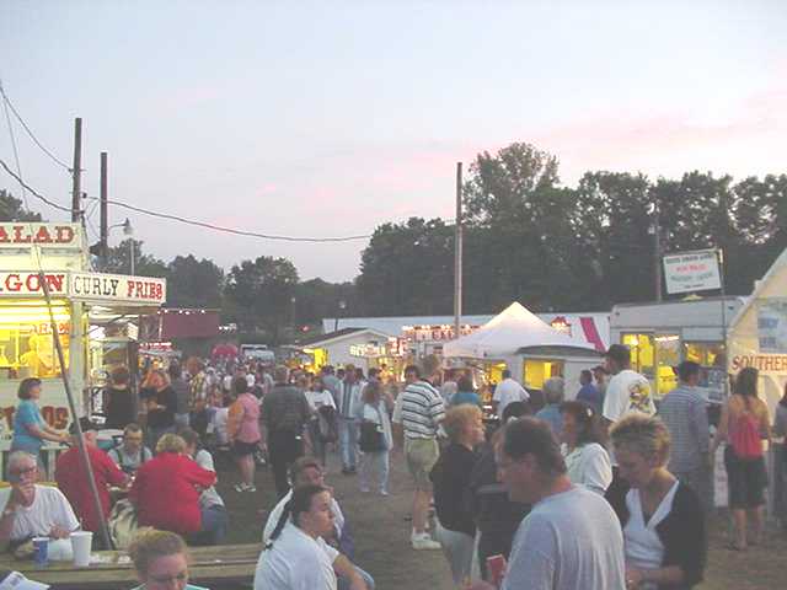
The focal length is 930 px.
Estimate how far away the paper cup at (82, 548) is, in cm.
537.1
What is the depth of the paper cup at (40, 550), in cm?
547.7
